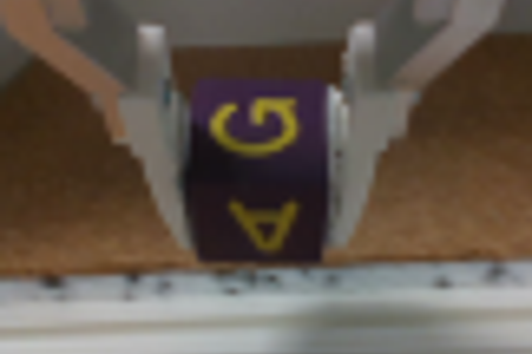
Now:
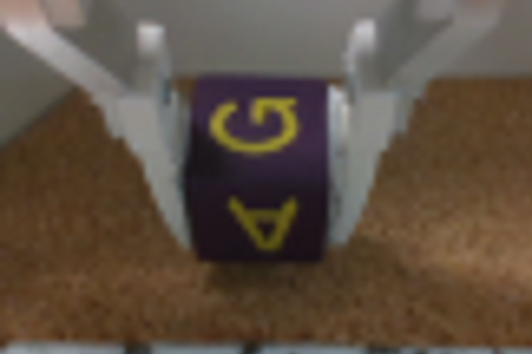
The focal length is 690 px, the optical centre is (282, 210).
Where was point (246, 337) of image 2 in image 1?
[125, 267]
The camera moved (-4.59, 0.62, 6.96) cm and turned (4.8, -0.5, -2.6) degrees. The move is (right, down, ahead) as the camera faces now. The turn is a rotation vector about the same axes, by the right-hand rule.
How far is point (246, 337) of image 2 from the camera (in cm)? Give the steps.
Same point in image 1: (125, 267)
Lens distortion: small
With the camera's turn undone = (125, 267) rotated by (-4.8, 0.5, 2.6) degrees = (126, 318)
Shift in x = 126 - 246 = -120 px
Pixels from centre = 126 - 282 = -156 px
Depth = (focal length · move right - pixels from centre · move ahead) / shift = (690 · (-4.59) - (-156) · 6.96) / (-120) = (-3167.1 - (-1085.76)) / (-120) = -2081.34 / (-120) = 17.3 cm
